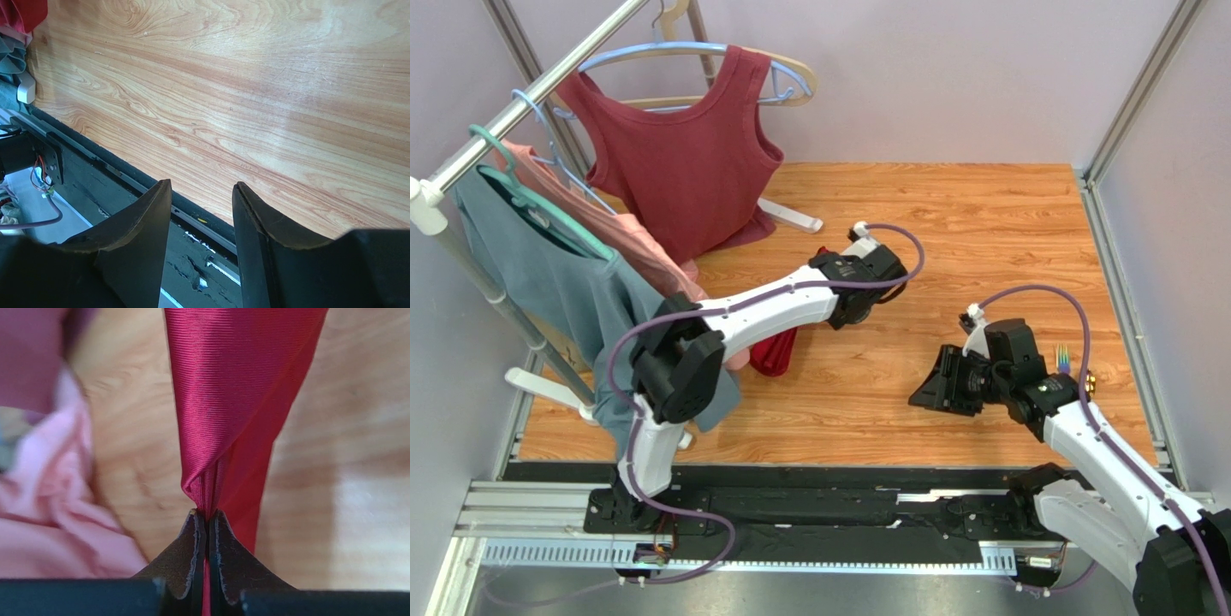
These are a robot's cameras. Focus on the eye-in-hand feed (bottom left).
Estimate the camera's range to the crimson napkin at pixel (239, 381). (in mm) approx. 114 mm
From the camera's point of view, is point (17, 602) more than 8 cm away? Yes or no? no
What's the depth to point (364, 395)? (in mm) approx. 194 mm
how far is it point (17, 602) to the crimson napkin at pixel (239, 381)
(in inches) approx. 3.8 in
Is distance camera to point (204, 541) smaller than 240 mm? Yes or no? yes
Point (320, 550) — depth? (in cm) approx. 22.8 cm
